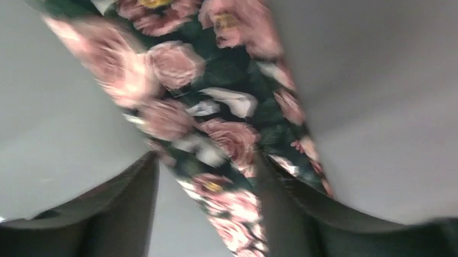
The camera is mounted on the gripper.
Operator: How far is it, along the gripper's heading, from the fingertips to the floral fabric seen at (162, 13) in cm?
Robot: 0.9 cm
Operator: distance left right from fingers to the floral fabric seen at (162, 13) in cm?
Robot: 1.3 cm to the left
